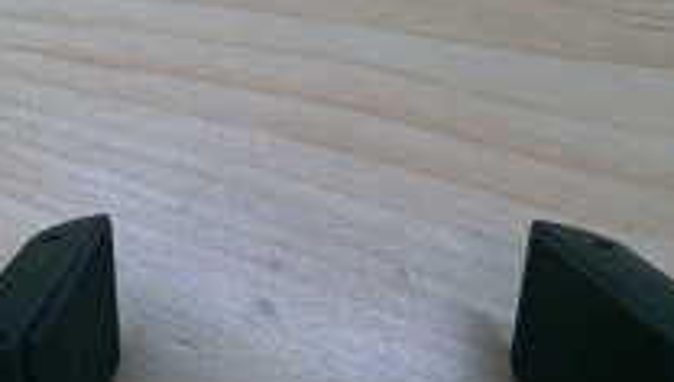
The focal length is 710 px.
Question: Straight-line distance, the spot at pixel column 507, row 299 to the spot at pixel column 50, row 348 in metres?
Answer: 0.074

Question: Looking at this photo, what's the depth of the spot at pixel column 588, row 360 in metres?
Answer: 0.080

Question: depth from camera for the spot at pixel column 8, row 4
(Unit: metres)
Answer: 0.140

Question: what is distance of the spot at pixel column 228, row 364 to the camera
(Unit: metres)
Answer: 0.104

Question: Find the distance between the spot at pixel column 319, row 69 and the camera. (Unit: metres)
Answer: 0.137

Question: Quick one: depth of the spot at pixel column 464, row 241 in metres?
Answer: 0.120

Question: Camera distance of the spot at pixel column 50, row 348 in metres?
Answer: 0.065

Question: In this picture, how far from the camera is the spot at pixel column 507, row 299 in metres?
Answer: 0.115

